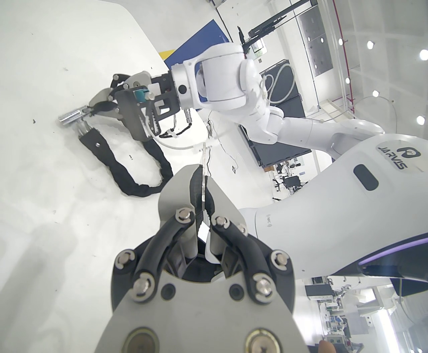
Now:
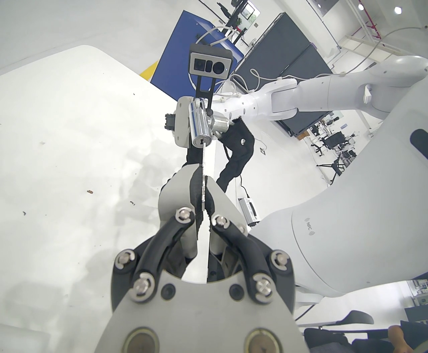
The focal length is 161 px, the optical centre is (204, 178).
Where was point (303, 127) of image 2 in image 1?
[271, 162]
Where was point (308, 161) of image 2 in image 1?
[267, 192]
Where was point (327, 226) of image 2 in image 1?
[282, 222]
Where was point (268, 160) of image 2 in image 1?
[236, 179]
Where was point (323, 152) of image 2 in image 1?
[280, 189]
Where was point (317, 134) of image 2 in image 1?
[280, 172]
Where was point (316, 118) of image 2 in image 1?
[284, 157]
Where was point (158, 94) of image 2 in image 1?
hidden
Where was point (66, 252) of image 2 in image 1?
[63, 173]
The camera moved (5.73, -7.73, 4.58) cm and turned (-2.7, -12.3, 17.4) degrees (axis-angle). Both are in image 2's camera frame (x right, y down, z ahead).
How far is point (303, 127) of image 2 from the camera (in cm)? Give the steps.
In image 1: (271, 162)
Lens distortion: small
Without the rotation = (271, 162) rotated by (2.7, 12.3, -17.4) degrees = (306, 124)
Parallax in x = 306 - 303 = 3 px, too small to triangulate
Estimated depth ≈ 392.0 cm
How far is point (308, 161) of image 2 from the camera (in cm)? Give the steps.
In image 1: (267, 192)
Lens distortion: small
Without the rotation = (267, 192) rotated by (2.7, 12.3, -17.4) degrees = (311, 158)
Parallax in x = 311 - 308 = 3 px, too small to triangulate
Estimated depth ≈ 419.9 cm
